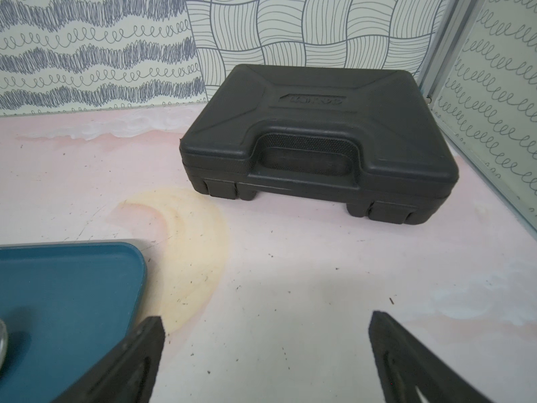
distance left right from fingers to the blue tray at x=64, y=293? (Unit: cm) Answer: left 16.1
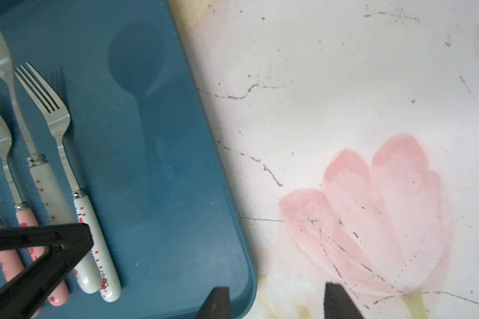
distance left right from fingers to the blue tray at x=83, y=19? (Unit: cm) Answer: left 14.4
